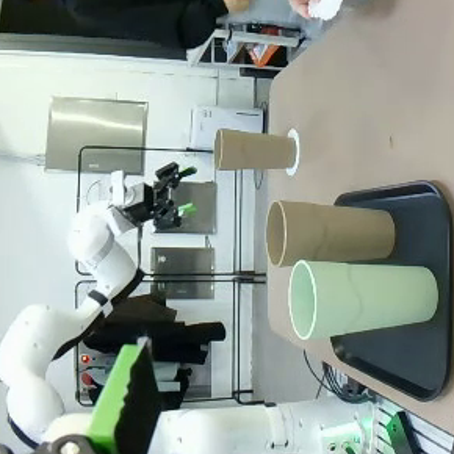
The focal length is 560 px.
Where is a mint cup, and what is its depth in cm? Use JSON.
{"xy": [334, 298], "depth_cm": 58.1}
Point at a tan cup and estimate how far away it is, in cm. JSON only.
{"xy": [302, 230], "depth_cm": 68.3}
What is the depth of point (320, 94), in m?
1.022
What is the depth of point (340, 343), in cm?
89.0
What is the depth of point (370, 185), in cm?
82.0
